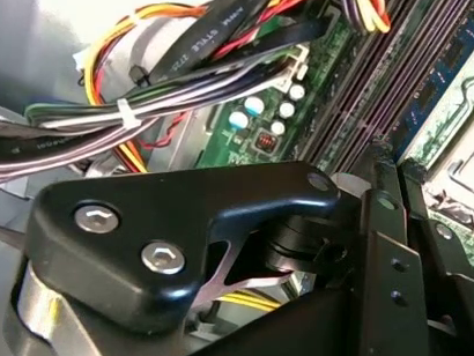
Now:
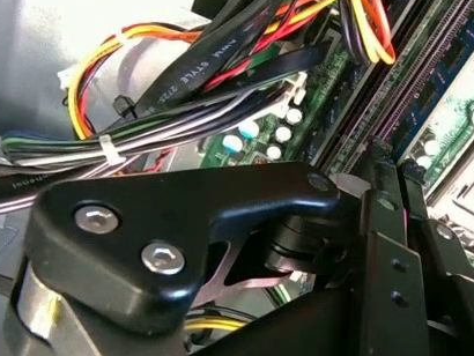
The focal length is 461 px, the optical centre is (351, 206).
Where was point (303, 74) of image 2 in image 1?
[305, 49]
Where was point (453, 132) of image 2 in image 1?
[449, 109]
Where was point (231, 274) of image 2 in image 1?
on the gripper
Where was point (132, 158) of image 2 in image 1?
[147, 123]
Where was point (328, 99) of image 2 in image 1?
[329, 77]
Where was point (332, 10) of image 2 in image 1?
out of view
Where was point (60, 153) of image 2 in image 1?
[82, 114]
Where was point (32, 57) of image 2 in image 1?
[50, 40]
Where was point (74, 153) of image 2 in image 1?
[95, 114]
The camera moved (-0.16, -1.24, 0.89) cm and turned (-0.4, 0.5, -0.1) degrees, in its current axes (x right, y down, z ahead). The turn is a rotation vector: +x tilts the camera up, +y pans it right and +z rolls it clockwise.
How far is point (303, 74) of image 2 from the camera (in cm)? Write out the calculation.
Match in image 1: (305, 49)
Lens distortion: small
With the camera's turn undone = (305, 49) rotated by (0.4, -0.5, 0.1) degrees = (301, 45)
Disparity in y = 45 - 74 = -29 px
Pixels from centre = 45 - 206 = -161 px
Depth = (focal length * move down - pixels from centre * move ahead) / disparity = (461 * (-1.24) - (-161) * 0.89) / (-29) = (-571.64 - (-143.29)) / (-29) = -428.35 / (-29) = 14.8 cm
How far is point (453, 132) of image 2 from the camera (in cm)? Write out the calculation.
Match in image 1: (449, 109)
Lens distortion: small
With the camera's turn undone = (449, 109) rotated by (0.4, -0.5, 0.1) degrees = (445, 106)
Disparity in y = 106 - 132 = -26 px
Pixels from centre = 106 - 206 = -100 px
Depth = (focal length * move down - pixels from centre * move ahead) / disparity = (461 * (-1.24) - (-100) * 0.89) / (-26) = (-571.64 - (-89)) / (-26) = -482.64 / (-26) = 18.6 cm
